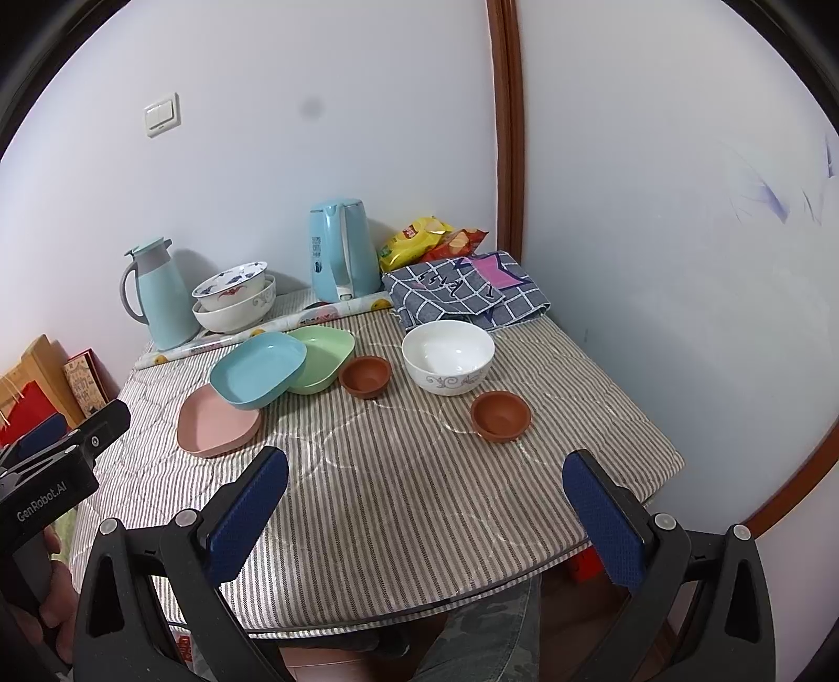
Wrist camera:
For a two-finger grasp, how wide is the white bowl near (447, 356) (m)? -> 0.118 m wide.
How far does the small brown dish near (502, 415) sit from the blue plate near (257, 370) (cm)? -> Straight line: 35.5 cm.
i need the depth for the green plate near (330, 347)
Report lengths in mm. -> I'd say 529 mm.
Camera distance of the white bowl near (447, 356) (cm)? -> The white bowl near (447, 356) sits about 47.1 cm away.
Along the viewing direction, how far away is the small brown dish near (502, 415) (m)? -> Looks like 0.391 m.
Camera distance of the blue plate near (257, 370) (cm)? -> The camera is 43.8 cm from the blue plate near (257, 370).
